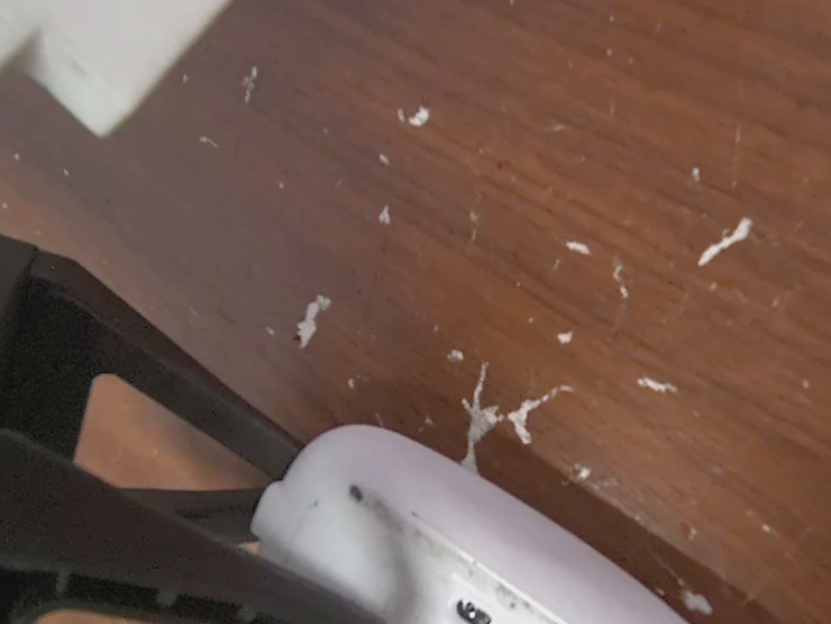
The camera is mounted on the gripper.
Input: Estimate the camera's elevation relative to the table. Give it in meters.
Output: 0.166 meters
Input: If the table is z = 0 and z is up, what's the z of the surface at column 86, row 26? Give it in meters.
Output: 0.101 meters
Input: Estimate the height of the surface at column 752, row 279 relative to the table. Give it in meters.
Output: 0.000 meters
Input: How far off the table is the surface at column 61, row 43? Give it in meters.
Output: 0.102 meters
